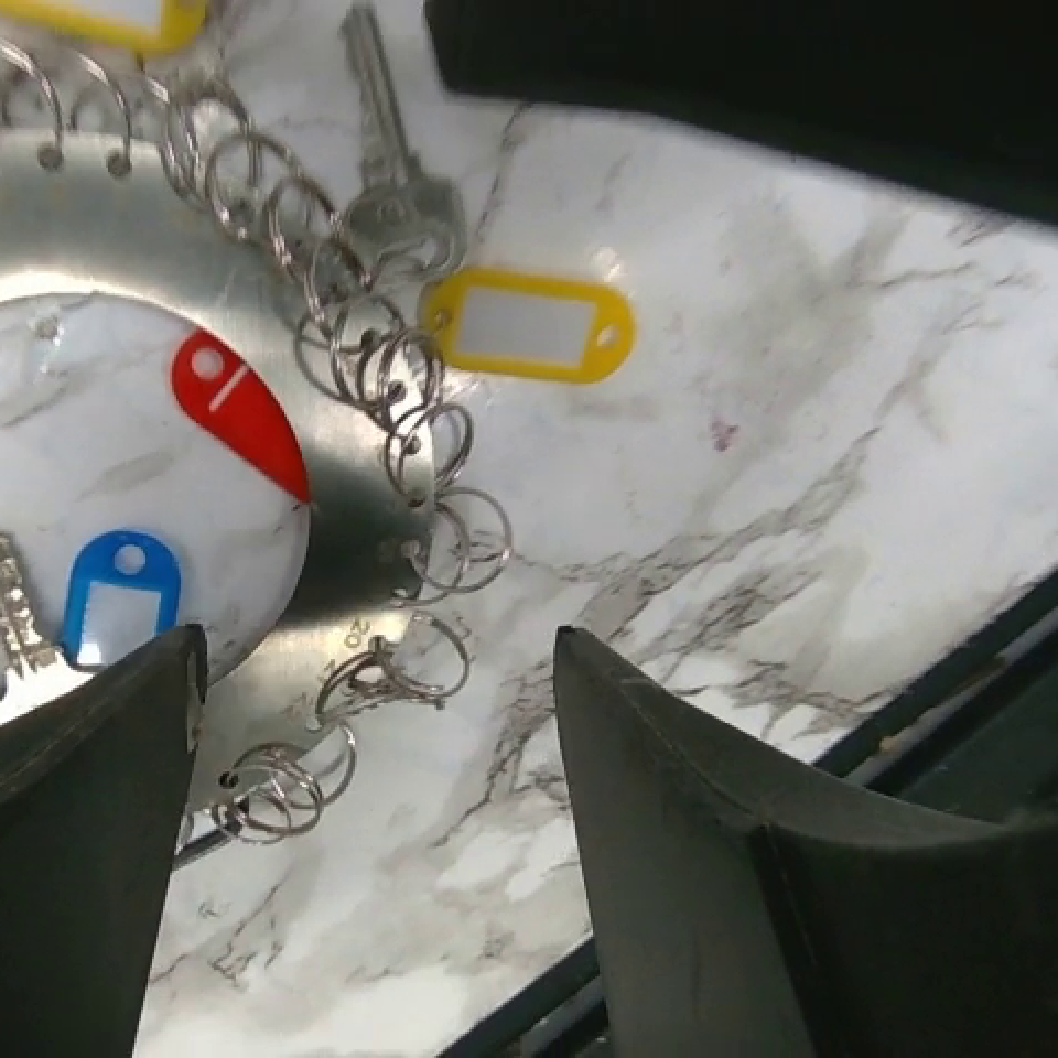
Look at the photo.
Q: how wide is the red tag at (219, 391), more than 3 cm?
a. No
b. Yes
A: a
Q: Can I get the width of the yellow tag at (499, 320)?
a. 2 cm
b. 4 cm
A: a
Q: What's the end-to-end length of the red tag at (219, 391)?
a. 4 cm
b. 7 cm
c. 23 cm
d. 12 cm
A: a
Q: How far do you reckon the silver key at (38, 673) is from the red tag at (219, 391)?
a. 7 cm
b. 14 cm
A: a
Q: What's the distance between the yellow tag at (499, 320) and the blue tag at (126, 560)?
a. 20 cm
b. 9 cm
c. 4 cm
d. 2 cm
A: b
